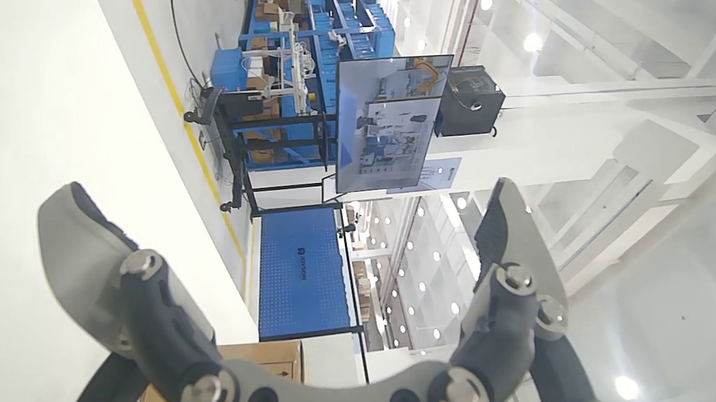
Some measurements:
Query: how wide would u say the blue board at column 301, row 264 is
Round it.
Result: 3 ft.
